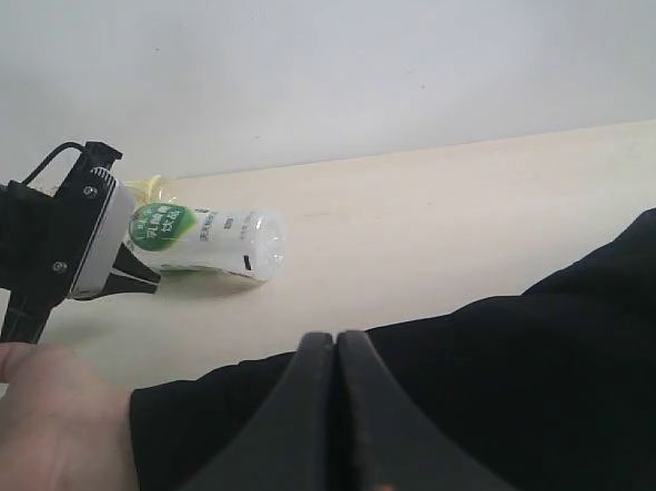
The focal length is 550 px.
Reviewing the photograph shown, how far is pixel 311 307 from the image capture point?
453 mm

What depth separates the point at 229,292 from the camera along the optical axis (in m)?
0.487

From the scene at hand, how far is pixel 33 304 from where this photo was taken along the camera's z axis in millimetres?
303

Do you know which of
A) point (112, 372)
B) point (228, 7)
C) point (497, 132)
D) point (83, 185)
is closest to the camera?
point (83, 185)

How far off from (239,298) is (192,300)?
4.2 cm

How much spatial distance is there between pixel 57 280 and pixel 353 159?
17.79 inches

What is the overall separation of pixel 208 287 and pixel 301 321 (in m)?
0.106

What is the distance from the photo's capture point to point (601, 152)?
2.008ft

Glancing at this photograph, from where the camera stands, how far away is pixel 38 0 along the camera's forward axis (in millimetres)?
576

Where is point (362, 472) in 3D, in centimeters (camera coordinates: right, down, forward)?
(0.4, 2.9, 7.2)

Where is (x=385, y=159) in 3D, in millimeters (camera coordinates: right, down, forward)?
(72, -109, 681)

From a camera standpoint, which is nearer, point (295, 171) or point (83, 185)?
point (83, 185)

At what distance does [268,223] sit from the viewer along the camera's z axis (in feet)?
1.487

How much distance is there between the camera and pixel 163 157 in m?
0.699

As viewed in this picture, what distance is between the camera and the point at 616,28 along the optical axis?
59.3cm

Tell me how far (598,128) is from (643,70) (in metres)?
0.078

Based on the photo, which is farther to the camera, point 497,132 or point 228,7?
point 497,132

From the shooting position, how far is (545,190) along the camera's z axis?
562 mm

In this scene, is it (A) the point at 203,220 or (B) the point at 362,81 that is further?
(B) the point at 362,81

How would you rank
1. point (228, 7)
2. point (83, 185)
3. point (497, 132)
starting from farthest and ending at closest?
point (497, 132)
point (228, 7)
point (83, 185)

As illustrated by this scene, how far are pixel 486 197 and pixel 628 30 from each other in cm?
25.0

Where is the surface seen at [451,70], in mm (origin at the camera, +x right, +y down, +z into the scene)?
(142, -203, 625)

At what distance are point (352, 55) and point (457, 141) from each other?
175mm
